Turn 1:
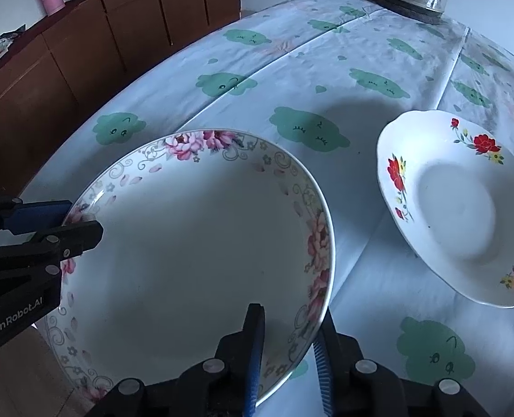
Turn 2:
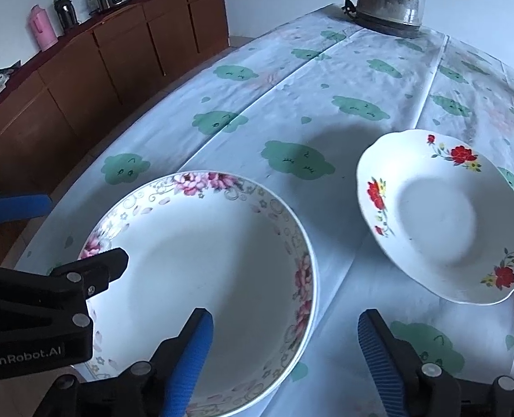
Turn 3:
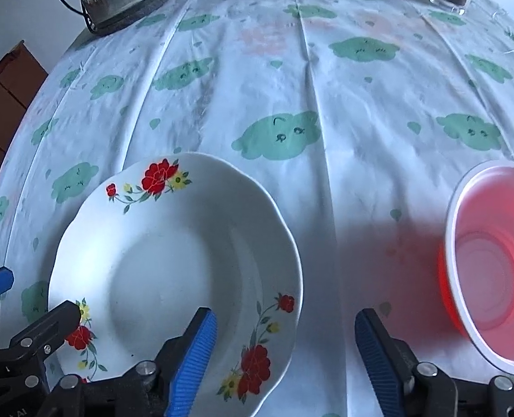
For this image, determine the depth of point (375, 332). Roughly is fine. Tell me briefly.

About 88mm from the camera.

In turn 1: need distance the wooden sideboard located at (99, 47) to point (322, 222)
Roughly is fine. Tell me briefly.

Straight line: 1884mm.

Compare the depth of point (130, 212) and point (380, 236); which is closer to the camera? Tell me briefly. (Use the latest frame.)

Point (380, 236), by the look of it.

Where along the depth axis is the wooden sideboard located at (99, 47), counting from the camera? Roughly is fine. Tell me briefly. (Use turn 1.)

Roughly 1322mm from the viewpoint.

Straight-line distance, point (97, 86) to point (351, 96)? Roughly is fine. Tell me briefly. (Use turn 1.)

Around 1818mm, point to point.

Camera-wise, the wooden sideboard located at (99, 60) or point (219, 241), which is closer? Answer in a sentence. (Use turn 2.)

That's point (219, 241).

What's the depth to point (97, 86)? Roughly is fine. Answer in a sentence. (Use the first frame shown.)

The camera is 1480mm from point (97, 86).

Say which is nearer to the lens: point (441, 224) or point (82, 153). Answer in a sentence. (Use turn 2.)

That would be point (441, 224).

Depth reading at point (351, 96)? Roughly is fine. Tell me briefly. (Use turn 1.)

254mm from the camera.

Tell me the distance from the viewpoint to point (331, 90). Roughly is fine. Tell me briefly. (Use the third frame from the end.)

Estimated at 259mm.

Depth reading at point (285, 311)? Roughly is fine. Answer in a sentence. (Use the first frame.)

The camera is 130mm from point (285, 311).

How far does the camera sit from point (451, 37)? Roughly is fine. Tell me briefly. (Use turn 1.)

Close to 385mm.

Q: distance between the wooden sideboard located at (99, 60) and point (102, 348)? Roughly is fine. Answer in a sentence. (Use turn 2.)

I'd say 1859mm.

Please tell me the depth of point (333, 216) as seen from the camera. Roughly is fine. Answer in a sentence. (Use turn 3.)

The depth is 168mm.

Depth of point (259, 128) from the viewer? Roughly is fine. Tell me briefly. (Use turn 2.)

293mm, roughly.

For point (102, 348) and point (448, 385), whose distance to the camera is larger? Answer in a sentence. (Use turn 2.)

It's point (102, 348).

